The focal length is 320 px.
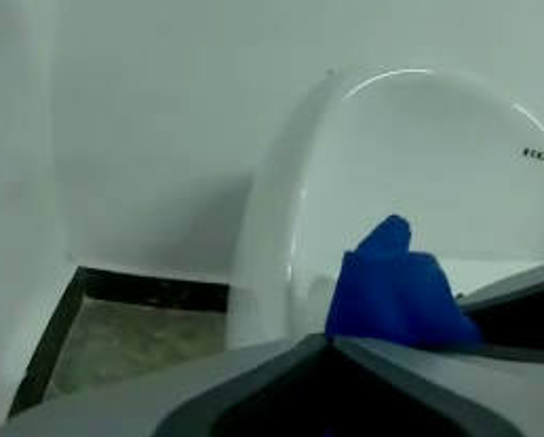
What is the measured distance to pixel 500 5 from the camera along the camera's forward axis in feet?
1.399

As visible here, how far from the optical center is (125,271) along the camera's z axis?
68.9 cm

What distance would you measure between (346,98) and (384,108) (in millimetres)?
37

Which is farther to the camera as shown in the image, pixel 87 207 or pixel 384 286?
pixel 87 207

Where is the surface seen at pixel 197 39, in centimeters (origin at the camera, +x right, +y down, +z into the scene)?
(-12.7, -28.0, 46.0)

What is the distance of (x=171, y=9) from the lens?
432mm

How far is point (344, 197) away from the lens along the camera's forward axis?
0.244 meters

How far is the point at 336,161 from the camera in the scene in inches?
9.29

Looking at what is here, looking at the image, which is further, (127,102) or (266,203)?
(127,102)

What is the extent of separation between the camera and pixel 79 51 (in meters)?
0.454

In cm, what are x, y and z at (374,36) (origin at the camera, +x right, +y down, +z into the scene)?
(16.7, -30.8, 46.7)

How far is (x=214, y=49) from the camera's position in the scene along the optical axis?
47.1 centimetres

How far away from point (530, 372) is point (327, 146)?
0.189m

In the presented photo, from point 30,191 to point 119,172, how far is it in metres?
0.158

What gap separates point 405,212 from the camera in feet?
0.905

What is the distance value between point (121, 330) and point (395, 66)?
70.7 centimetres

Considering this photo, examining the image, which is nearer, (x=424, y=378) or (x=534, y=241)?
(x=424, y=378)

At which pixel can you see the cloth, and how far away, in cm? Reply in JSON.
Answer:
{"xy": [393, 286], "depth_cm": 13.3}
